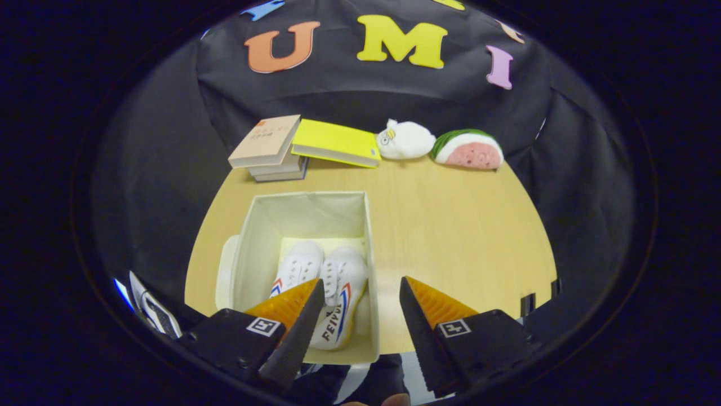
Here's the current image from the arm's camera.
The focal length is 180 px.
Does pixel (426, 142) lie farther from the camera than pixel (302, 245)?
Yes
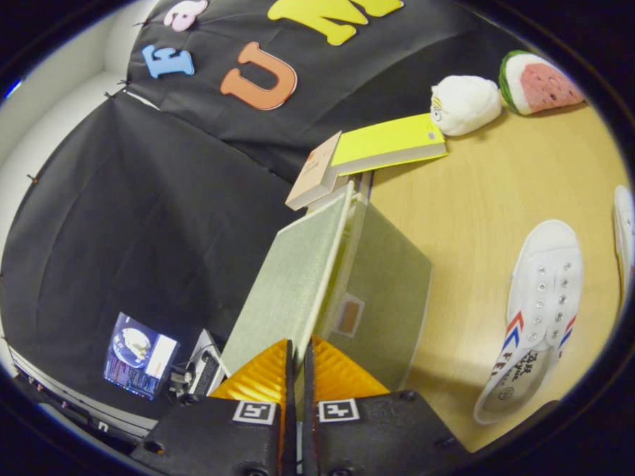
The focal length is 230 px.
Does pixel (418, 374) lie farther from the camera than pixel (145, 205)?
No
